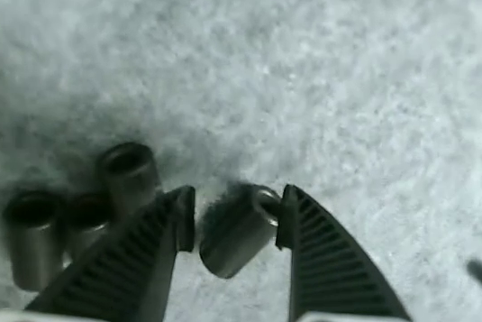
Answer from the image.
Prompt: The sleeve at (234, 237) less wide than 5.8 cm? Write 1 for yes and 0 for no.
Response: 1

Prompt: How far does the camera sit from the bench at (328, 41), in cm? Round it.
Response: approx. 12 cm

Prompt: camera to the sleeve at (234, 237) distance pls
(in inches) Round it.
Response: approx. 6 in

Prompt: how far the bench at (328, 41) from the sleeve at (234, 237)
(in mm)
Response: approx. 78 mm

